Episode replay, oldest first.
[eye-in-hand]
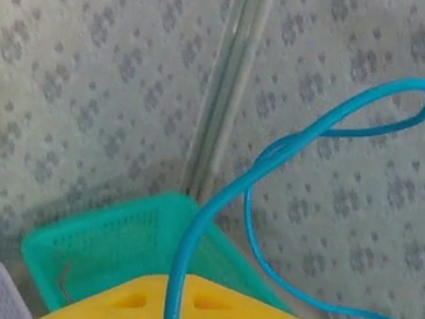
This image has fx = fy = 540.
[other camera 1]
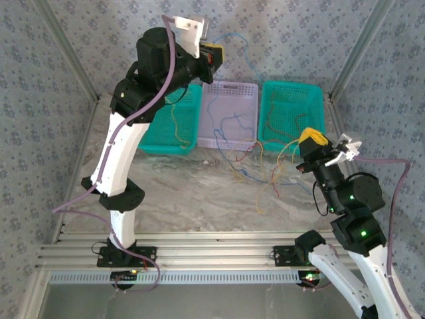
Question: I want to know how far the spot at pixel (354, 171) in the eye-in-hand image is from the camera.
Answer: The spot at pixel (354, 171) in the eye-in-hand image lies at roughly 774 mm from the camera.

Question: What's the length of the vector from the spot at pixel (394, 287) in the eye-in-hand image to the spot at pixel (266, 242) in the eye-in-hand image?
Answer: Straight-line distance, the spot at pixel (394, 287) in the eye-in-hand image to the spot at pixel (266, 242) in the eye-in-hand image: 218 mm.

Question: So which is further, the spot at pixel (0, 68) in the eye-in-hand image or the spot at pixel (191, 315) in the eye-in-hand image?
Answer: For the spot at pixel (0, 68) in the eye-in-hand image versus the spot at pixel (191, 315) in the eye-in-hand image, the deeper object is the spot at pixel (0, 68) in the eye-in-hand image.

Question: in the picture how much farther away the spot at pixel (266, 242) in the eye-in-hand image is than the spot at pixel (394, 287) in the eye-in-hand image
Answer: With the spot at pixel (394, 287) in the eye-in-hand image set to zero depth, the spot at pixel (266, 242) in the eye-in-hand image sits at 140 mm.

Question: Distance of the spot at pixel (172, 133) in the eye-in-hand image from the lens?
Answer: Relative to the camera, the spot at pixel (172, 133) in the eye-in-hand image sits at a depth of 861 mm.

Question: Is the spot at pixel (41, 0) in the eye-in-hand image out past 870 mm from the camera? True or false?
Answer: false

